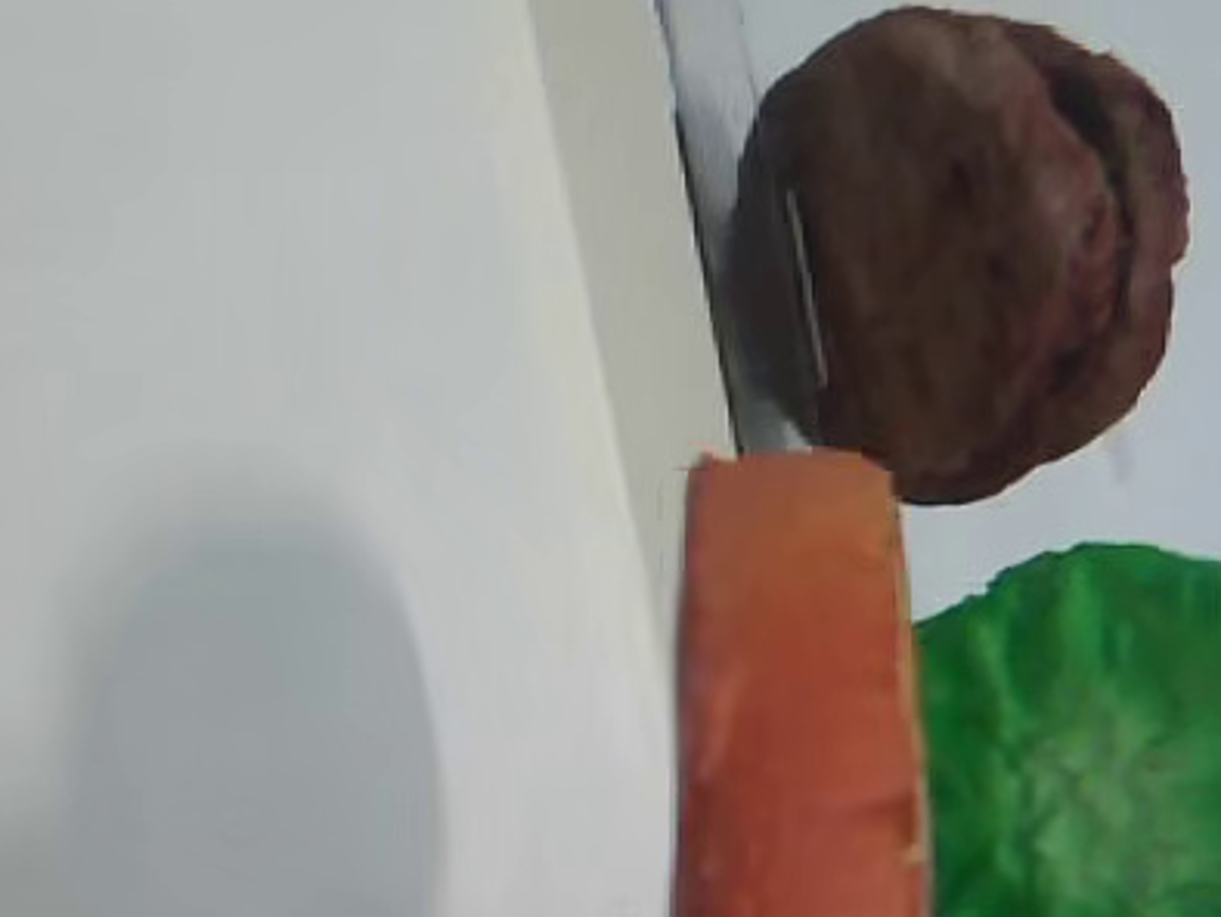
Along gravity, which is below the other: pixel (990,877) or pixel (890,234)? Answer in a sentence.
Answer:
Pixel (990,877) is lower.
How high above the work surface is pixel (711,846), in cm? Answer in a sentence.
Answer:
Its height is 15.3 cm.
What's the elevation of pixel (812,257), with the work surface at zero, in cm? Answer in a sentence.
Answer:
Its height is 3.4 cm.
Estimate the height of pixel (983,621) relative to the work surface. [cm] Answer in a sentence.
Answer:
It's 4.3 cm up.
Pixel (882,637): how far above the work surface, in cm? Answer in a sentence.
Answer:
It's 15.8 cm up.
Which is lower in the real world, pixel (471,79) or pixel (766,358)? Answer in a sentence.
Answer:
It's pixel (471,79).
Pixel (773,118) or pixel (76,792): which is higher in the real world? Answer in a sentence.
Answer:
Pixel (773,118) is higher.
